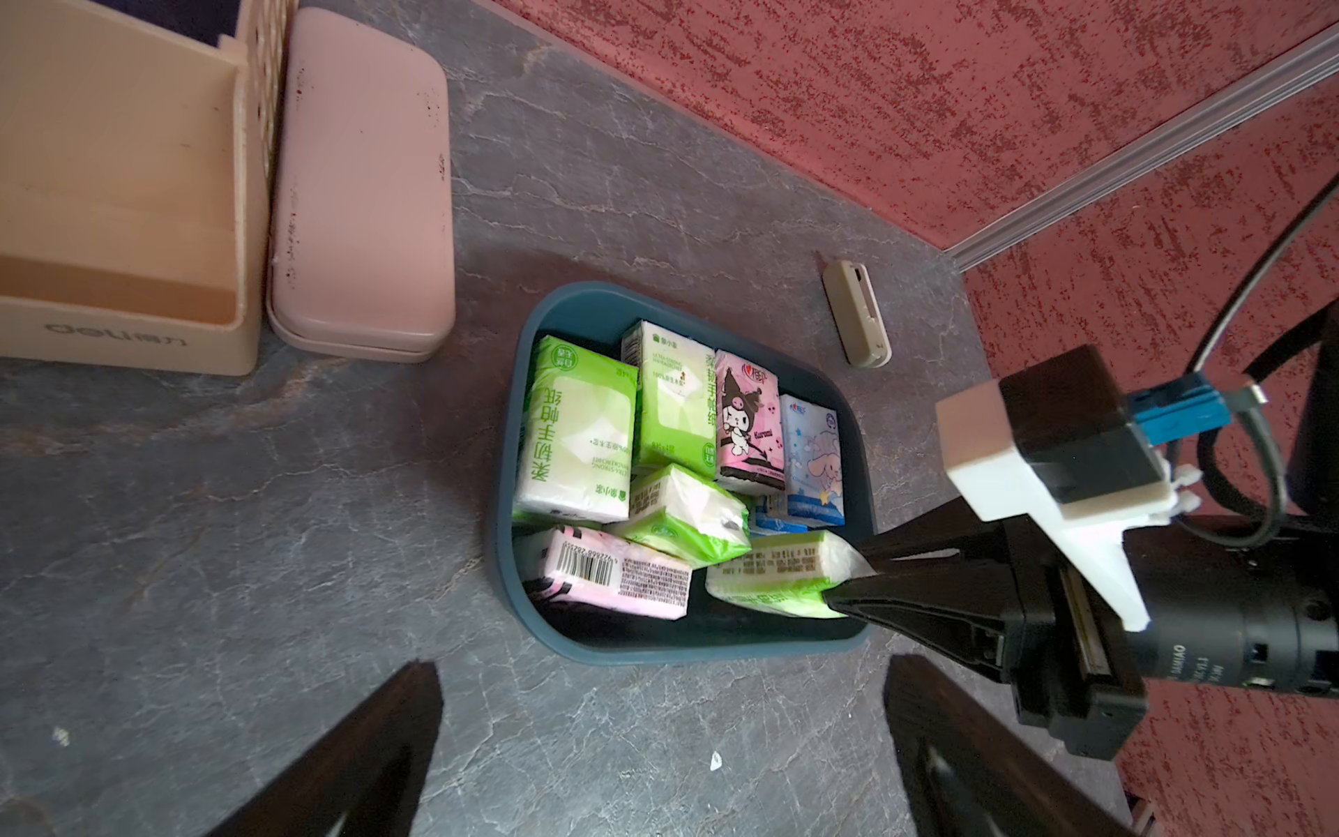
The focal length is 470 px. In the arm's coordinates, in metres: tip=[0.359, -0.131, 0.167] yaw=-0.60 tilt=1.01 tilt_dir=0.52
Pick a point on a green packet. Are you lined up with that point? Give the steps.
Green packet: at (775, 579)
Where the gripper would land if lowered vertically: (468, 653)
Offset right in the image ~ 0.116 m
Offset up in the image ~ 0.029 m
Image right, in the arm's axes = (cos(yaw), sin(yaw)) = (cos(-0.60), sin(-0.60)) = (0.825, -0.565)
Image up, in the arm's axes = (-sin(yaw), cos(yaw)) = (0.565, 0.825)
Move = offset right * image right + offset up * image up = 0.116 * (0.825, -0.565) + 0.029 * (0.565, 0.825) = (0.112, -0.042) m
Goal = tip + move = (0.359, -0.131) + (0.112, -0.042) = (0.471, -0.173) m
Distance to move = sqrt(0.112**2 + (-0.042)**2) = 0.120 m
Lined up (within 0.02 m)? 0.120 >= 0.02, so no
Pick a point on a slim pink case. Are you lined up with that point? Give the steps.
Slim pink case: at (363, 181)
Where the gripper would land if lowered vertically: (468, 653)
Offset right in the image ~ -0.083 m
Offset up in the image ~ 0.189 m
Image right, in the arm's axes = (cos(yaw), sin(yaw)) = (cos(-0.60), sin(-0.60)) = (0.825, -0.565)
Image up, in the arm's axes = (-sin(yaw), cos(yaw)) = (0.565, 0.825)
Move = offset right * image right + offset up * image up = -0.083 * (0.825, -0.565) + 0.189 * (0.565, 0.825) = (0.038, 0.203) m
Goal = tip + move = (0.359, -0.131) + (0.038, 0.203) = (0.397, 0.072) m
Distance to move = sqrt(0.038**2 + 0.203**2) = 0.207 m
Lined up (within 0.02 m)? 0.207 >= 0.02, so no
